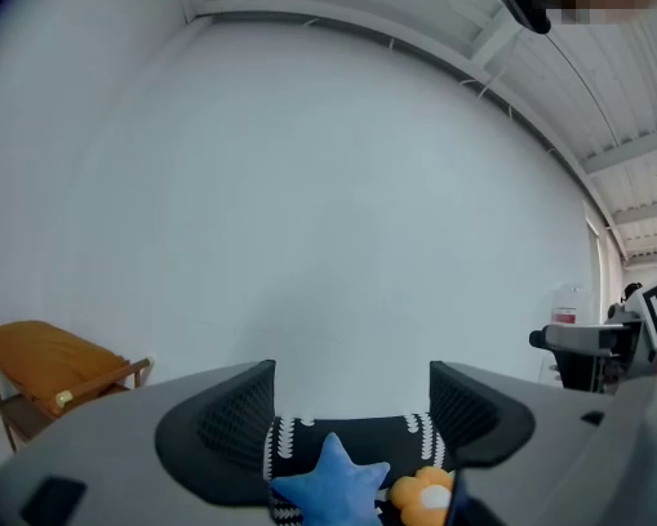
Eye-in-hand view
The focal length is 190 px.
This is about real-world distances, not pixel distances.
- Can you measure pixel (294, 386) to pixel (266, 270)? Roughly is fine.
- Best guess: 0.39 meters.
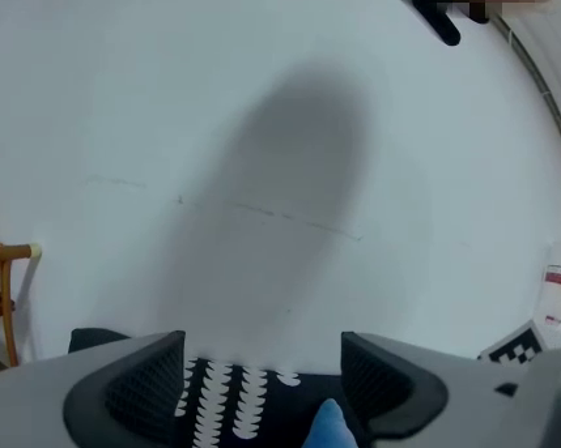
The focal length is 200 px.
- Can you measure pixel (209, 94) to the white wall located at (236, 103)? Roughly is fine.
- Best guess: 0.05 meters.
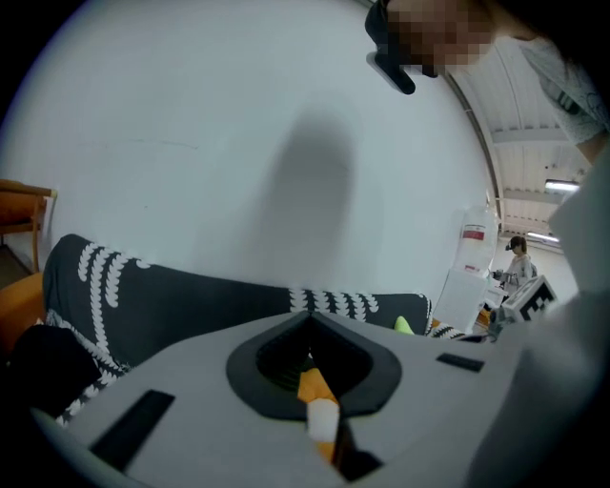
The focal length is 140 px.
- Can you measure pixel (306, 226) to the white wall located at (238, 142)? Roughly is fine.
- Best guess: 0.27 meters.
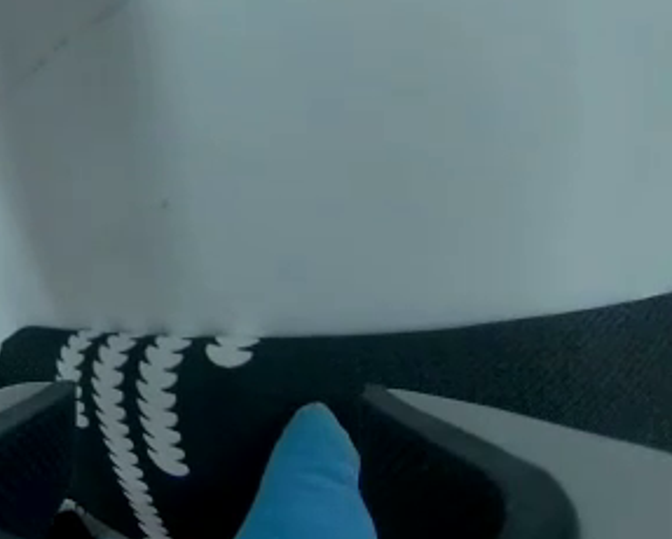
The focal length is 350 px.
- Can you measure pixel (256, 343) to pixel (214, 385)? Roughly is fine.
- Best guess: 0.05 meters.
